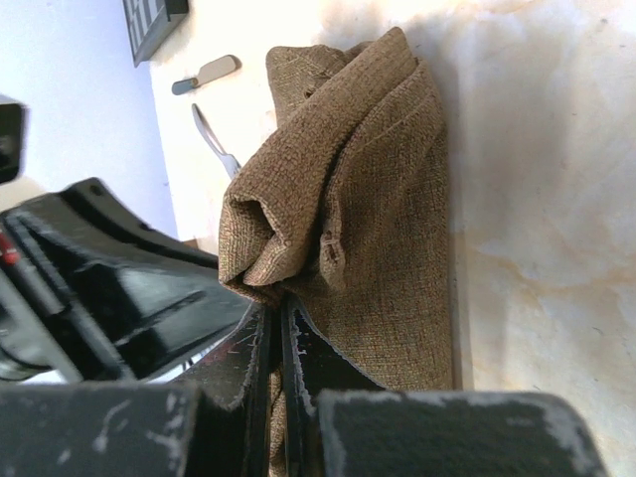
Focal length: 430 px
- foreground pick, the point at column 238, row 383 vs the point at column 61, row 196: The point at column 238, row 383
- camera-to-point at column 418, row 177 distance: 137 mm
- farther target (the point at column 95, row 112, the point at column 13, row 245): The point at column 95, row 112
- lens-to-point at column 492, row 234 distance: 130 mm
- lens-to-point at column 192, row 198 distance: 530 mm
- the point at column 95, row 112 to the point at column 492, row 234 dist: 673 mm
